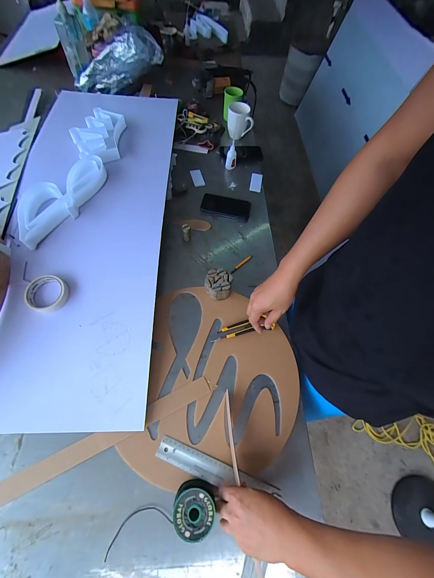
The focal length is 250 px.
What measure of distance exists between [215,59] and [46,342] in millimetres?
1448

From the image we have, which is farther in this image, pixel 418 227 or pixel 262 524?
pixel 262 524

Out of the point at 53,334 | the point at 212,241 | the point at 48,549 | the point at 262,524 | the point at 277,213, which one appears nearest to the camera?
the point at 262,524

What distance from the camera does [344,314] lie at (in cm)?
38.0

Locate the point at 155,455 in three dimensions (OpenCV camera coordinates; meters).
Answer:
(-0.124, 0.336, 0.498)

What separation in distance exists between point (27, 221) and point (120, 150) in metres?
0.379

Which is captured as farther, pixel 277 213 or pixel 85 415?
pixel 277 213

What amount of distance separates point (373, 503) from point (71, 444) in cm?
130.6

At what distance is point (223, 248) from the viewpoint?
2.473ft

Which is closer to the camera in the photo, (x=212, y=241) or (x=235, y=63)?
(x=212, y=241)

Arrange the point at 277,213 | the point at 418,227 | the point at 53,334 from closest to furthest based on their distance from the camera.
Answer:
the point at 418,227 < the point at 53,334 < the point at 277,213

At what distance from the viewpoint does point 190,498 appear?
1.383 feet

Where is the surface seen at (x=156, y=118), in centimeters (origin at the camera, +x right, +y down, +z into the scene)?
(-23.1, -65.1, 94.0)

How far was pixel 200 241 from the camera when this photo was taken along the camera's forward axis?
0.765 metres

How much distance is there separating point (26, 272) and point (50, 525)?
0.531 metres

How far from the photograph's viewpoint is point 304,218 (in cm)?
196.8

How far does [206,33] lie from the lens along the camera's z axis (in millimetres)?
1328

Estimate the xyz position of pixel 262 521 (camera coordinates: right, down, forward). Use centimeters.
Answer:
(6.9, 35.1, 37.3)

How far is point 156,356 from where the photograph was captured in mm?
593

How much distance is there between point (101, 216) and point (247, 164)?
58.4 cm

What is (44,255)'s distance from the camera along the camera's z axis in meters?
0.644

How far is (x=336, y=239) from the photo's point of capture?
430 mm

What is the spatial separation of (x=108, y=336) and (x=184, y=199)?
50.1 cm
